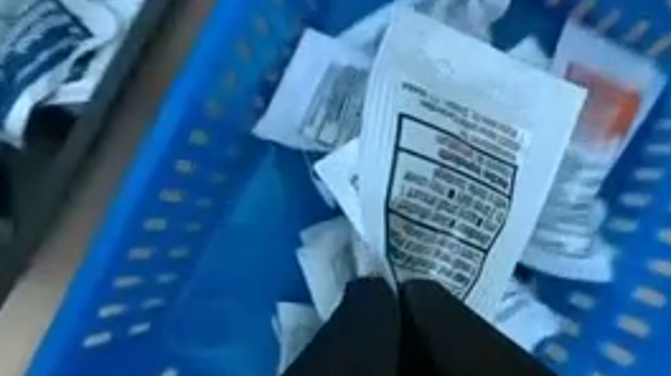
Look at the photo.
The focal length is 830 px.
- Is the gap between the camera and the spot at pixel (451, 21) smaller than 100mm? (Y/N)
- N
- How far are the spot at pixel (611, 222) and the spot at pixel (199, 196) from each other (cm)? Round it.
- About 10cm apart.
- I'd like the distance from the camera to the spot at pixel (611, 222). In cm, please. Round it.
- Roughly 20cm from the viewpoint.
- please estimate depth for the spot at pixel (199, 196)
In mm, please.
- Maybe 194mm.
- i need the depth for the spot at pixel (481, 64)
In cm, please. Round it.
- Roughly 20cm from the viewpoint.
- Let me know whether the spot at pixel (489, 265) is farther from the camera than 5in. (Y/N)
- Y
